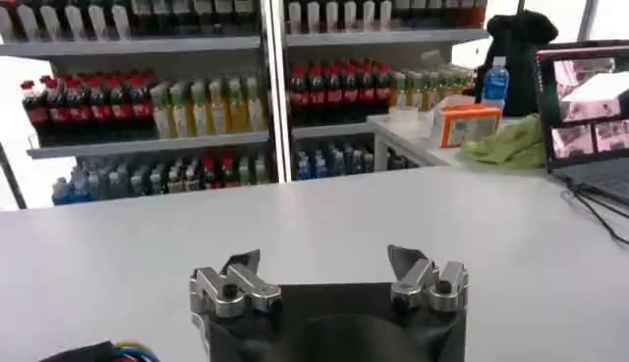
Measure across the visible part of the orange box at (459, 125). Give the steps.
Physical size ~ 15.5 cm
Edge pixels: (434, 127), (497, 123)
Size in pixels = sqrt((497 - 434)**2 + (127 - 123)**2) = 63 px
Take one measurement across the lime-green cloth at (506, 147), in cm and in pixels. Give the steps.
Physical size ~ 8.9 cm
Edge pixels: (499, 130), (514, 167)
Size in pixels = sqrt((514 - 499)**2 + (167 - 130)**2) = 40 px
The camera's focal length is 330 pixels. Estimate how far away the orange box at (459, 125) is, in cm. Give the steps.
Distance from the camera = focal length * physical size / size in pixels = 330 * 15.5 / 63 = 81.2 cm
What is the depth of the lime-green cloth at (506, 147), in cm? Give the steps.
Distance from the camera = focal length * physical size / size in pixels = 330 * 8.9 / 40 = 73.4 cm
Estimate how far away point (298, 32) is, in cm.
126.4
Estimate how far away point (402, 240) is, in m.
0.431
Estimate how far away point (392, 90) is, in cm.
138.9
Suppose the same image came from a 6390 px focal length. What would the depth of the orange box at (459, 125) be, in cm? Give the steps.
Distance from the camera = focal length * physical size / size in pixels = 6390 * 15.5 / 63 = 1572.1 cm
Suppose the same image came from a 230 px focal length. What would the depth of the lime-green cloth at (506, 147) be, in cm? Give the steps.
Distance from the camera = focal length * physical size / size in pixels = 230 * 8.9 / 40 = 51.2 cm
